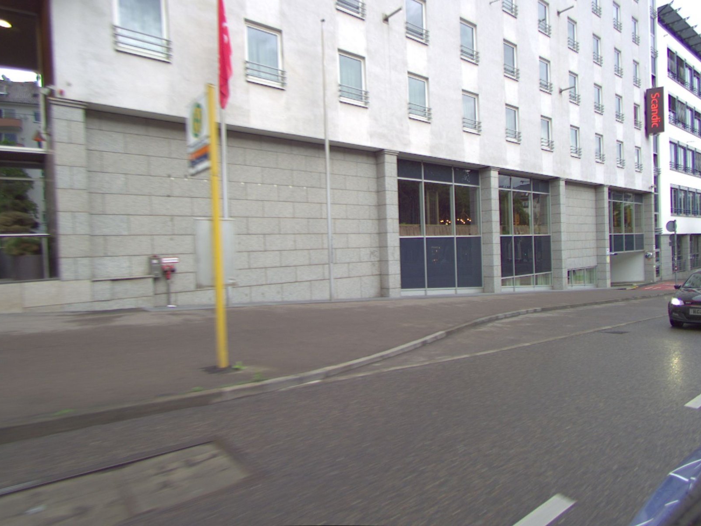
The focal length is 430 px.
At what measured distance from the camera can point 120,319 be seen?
794 centimetres

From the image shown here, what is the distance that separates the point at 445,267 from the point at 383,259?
3633 mm

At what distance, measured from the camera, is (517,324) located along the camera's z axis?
10788 mm

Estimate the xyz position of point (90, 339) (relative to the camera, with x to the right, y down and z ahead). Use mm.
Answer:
(-3921, 1104, 6432)

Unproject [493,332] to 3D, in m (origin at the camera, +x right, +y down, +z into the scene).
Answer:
(3.07, 1.44, 9.52)

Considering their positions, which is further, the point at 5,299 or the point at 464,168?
the point at 464,168

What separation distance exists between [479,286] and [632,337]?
9.92 metres

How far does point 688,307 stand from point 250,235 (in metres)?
11.2

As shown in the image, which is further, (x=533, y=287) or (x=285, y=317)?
(x=533, y=287)

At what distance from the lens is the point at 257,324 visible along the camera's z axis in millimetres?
8177

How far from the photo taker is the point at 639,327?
10676mm

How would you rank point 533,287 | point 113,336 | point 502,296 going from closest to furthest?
1. point 113,336
2. point 502,296
3. point 533,287

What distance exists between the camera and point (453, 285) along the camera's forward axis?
59.3 feet

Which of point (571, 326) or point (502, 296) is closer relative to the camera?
point (571, 326)

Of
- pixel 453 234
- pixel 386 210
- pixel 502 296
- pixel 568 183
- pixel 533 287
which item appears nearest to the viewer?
pixel 386 210

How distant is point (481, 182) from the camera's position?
1928cm

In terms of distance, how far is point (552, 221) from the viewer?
23.4 m

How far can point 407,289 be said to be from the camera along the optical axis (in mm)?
16264

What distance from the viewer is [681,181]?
118 feet

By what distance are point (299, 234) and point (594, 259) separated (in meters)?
21.1

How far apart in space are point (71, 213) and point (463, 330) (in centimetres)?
871

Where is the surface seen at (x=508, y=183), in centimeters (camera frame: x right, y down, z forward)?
(742, -359, 2069)

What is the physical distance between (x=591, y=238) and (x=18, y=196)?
27.7m
